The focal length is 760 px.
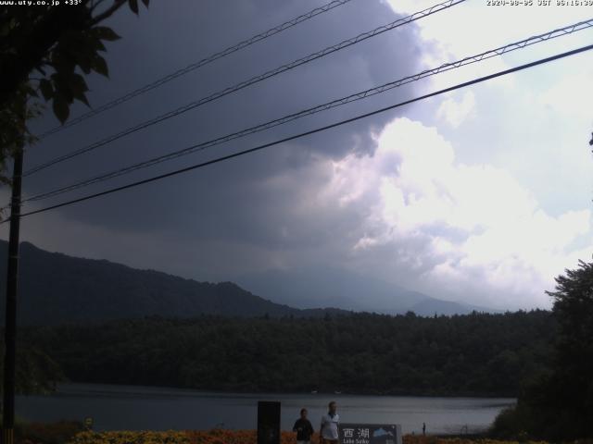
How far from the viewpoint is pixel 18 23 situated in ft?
15.9

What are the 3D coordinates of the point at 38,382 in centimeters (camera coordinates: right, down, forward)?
(-869, 542, 2544)

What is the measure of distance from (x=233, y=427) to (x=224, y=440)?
20.6 meters

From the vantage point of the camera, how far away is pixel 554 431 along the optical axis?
36.2 metres

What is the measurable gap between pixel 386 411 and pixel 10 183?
55.5 meters

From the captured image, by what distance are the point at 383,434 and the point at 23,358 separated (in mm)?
13813

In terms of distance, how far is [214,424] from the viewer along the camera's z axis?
5216 cm

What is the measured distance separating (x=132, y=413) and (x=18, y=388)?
120ft

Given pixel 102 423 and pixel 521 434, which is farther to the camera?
pixel 102 423

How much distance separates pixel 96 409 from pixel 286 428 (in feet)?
77.9

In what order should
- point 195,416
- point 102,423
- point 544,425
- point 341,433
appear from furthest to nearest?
point 195,416
point 102,423
point 544,425
point 341,433

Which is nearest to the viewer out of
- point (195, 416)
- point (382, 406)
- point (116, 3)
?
point (116, 3)

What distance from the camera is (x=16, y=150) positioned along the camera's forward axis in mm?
11133

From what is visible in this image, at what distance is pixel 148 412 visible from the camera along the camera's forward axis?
63156mm

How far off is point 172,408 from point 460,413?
27093 mm

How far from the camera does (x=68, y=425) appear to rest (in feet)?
82.1

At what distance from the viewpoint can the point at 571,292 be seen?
130 feet

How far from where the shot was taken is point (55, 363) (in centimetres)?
2647

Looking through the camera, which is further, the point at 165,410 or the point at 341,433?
the point at 165,410

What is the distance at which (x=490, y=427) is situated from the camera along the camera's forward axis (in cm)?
4481

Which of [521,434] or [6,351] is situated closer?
[6,351]

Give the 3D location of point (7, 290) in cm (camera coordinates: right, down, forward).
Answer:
(-767, 184, 2008)

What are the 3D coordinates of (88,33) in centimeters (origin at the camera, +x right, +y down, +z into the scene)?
(-119, -108, 431)
